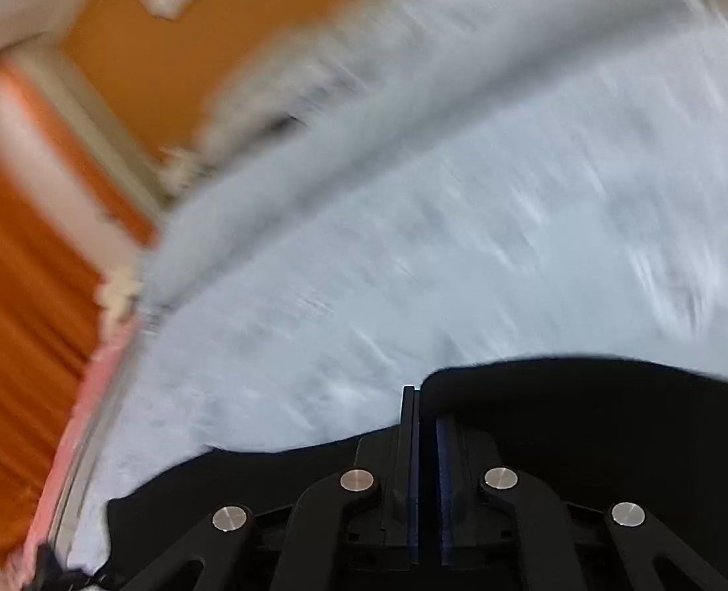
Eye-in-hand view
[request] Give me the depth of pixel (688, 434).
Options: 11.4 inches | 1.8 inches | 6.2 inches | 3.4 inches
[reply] 6.2 inches
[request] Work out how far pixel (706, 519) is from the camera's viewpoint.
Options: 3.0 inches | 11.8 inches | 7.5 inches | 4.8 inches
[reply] 4.8 inches
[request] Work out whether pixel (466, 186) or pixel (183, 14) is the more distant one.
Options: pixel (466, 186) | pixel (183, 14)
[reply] pixel (183, 14)
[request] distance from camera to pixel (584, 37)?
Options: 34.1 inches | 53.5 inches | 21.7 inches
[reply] 21.7 inches
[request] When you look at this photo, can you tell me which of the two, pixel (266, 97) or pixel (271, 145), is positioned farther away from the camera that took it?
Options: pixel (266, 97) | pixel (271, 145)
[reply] pixel (266, 97)
